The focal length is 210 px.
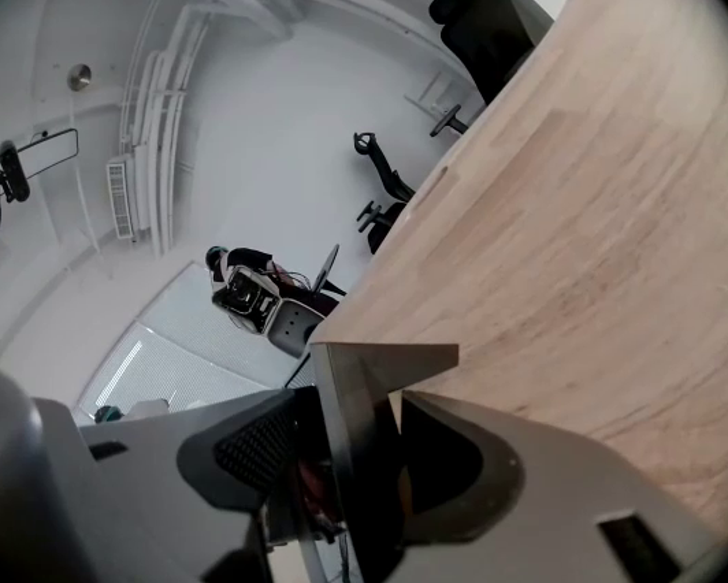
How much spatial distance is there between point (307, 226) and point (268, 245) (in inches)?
22.85

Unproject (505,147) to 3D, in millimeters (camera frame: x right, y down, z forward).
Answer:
(181, -179, 204)

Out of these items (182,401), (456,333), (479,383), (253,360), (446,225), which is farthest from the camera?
(253,360)

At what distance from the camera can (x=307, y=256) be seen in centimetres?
241.0

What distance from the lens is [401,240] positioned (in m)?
0.398

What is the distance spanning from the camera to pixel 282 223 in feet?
7.111

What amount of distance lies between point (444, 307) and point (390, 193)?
6.014ft

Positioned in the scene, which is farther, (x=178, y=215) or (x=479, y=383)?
(x=178, y=215)

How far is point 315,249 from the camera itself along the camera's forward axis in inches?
92.43

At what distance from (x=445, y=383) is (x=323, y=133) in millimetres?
2156

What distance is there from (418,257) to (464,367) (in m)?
0.189

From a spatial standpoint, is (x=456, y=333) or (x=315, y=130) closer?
(x=456, y=333)

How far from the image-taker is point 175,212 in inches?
82.64

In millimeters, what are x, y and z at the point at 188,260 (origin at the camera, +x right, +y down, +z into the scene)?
(-2382, -425, 2238)

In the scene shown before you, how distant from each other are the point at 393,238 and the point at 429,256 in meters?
0.187

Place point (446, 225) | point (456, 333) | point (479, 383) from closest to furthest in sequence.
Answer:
point (479, 383)
point (456, 333)
point (446, 225)

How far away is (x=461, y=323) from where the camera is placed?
0.574ft

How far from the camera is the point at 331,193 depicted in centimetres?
195.7

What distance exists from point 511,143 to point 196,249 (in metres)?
3.410

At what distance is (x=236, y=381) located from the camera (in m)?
1.857

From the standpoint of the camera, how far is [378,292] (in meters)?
0.386

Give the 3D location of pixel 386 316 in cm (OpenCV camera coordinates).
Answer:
(3.4, 3.8, 31.0)

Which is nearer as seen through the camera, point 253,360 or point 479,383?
point 479,383
